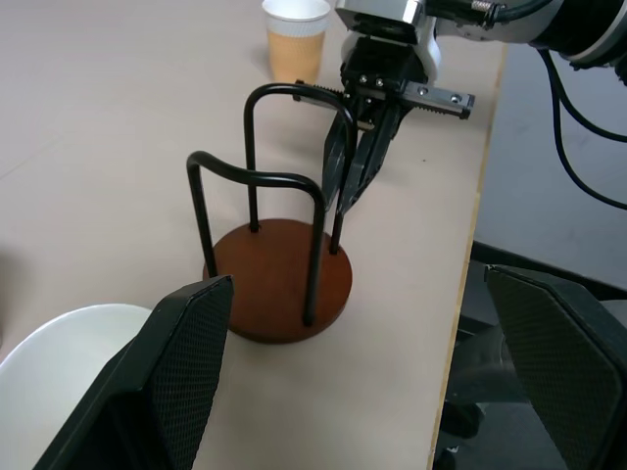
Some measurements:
How far does the spot at column 36, row 269 lie from the point of view of this shot? Roughly is fine.
Answer:
approximately 27 centimeters
quick check: the spot at column 531, row 374 or the spot at column 391, row 43 closer to cam?
Answer:
the spot at column 531, row 374
Tell which is farther away: the spot at column 600, row 342 or the spot at column 249, row 236.
Answer:
the spot at column 249, row 236
